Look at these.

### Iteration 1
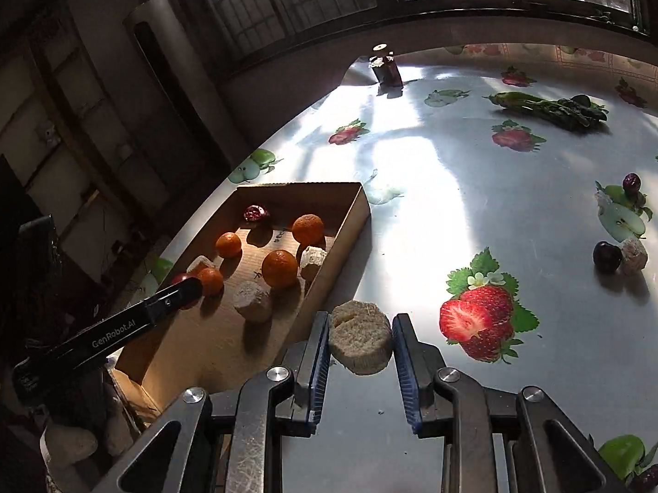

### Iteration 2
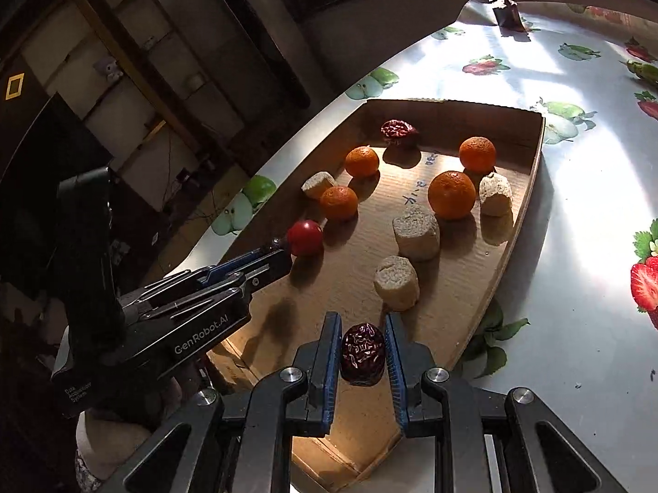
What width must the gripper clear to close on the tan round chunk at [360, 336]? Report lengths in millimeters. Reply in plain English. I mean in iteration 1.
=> Roughly 24 millimetres.
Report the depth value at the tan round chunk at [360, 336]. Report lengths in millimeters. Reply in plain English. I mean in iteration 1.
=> Looks like 102 millimetres.
